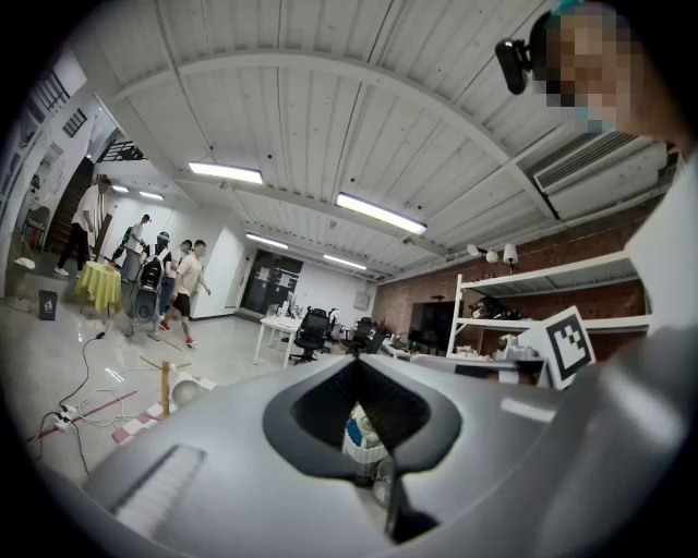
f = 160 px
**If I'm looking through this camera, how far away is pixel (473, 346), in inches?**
75.5 inches

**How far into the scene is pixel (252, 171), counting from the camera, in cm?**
157.0 centimeters

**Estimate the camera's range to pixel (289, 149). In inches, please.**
65.5 inches

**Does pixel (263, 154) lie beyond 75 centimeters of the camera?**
Yep

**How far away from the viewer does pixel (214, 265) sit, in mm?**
3408 millimeters

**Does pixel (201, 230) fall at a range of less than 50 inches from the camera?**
Nope

